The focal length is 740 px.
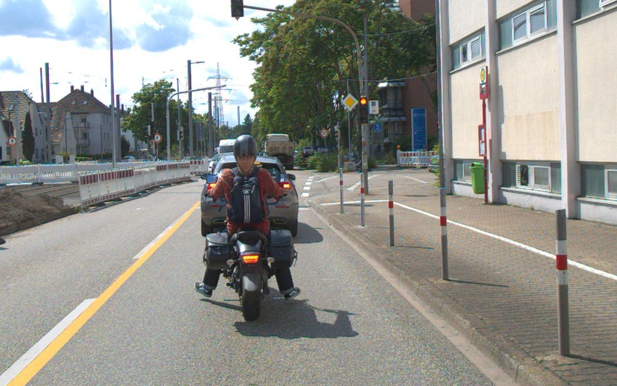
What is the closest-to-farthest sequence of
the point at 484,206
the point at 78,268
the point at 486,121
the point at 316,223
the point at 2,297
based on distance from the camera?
the point at 2,297 < the point at 78,268 < the point at 316,223 < the point at 484,206 < the point at 486,121

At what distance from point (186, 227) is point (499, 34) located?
8895 mm

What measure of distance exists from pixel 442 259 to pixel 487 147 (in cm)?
927

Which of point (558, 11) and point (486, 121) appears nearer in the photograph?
point (558, 11)

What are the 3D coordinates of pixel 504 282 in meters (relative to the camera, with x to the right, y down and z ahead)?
(2.06, 0.89, 7.96)

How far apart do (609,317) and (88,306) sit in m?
4.76

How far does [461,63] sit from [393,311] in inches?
602

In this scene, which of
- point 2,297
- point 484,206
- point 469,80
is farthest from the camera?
point 469,80

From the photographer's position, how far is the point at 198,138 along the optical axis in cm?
5547

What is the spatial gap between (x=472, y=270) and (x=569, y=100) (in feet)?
21.6

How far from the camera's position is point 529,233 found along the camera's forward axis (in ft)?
40.2

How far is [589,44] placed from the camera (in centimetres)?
1337

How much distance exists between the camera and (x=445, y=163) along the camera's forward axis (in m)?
22.8

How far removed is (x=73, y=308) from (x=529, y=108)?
1173cm

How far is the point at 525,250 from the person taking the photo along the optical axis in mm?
10226

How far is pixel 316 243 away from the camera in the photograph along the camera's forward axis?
12592 millimetres

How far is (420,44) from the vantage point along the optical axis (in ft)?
173

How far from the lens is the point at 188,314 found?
7012 millimetres

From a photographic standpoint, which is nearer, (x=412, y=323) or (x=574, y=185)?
(x=412, y=323)

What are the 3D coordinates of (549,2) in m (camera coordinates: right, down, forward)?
(4.88, -3.68, 15.16)

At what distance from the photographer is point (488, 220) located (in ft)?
47.3

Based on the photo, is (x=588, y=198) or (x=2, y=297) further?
(x=588, y=198)

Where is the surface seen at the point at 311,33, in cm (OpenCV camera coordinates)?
(23, -1111, 5405)
